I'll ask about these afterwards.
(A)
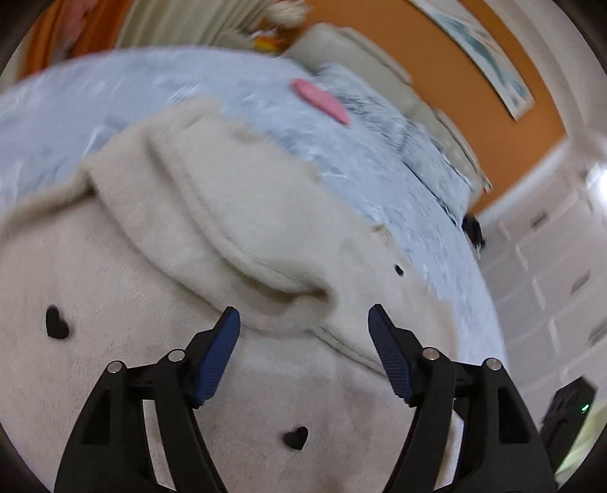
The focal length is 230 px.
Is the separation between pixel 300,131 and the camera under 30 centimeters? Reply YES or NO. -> NO
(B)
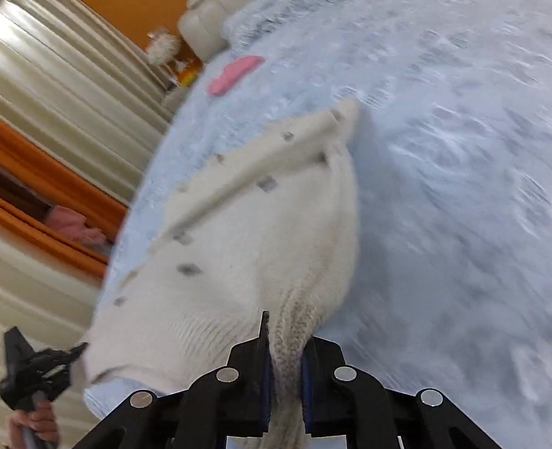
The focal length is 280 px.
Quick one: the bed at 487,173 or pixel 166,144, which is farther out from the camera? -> pixel 166,144
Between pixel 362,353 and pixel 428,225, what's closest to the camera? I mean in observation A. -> pixel 362,353
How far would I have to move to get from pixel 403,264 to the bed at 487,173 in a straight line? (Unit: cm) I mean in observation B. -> 15.8 centimeters
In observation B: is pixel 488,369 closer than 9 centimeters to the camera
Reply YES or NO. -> NO
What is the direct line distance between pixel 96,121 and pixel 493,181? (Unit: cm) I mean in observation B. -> 196.8 centimeters
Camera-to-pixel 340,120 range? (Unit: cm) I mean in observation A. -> 70.1 centimeters
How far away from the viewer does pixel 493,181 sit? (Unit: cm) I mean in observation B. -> 25.1 centimeters
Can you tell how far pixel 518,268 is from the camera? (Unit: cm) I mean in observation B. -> 19.4 centimeters
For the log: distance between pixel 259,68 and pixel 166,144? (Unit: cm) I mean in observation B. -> 48.4 centimeters
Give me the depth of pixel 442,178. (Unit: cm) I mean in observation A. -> 119.1 centimeters
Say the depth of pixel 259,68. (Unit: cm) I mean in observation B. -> 94.8 centimeters
